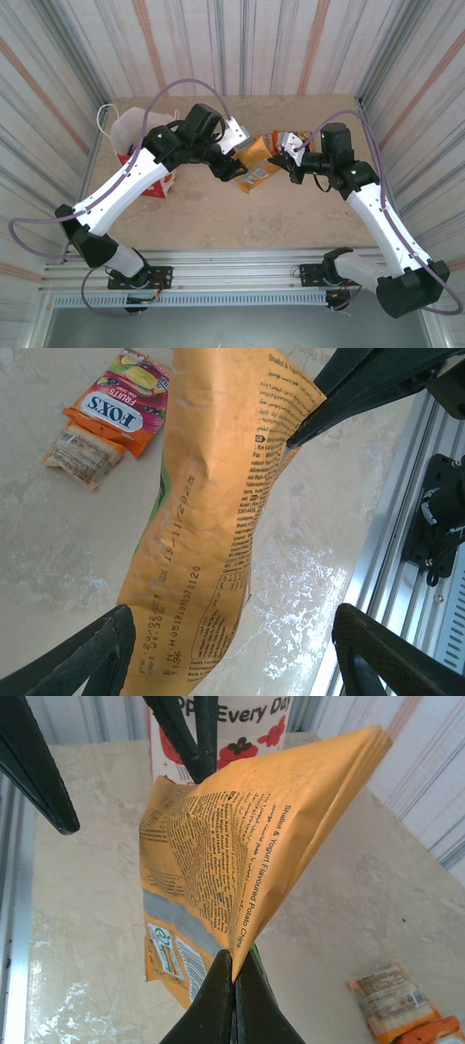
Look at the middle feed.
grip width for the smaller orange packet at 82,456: 3 in.
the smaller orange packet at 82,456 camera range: 15 in.
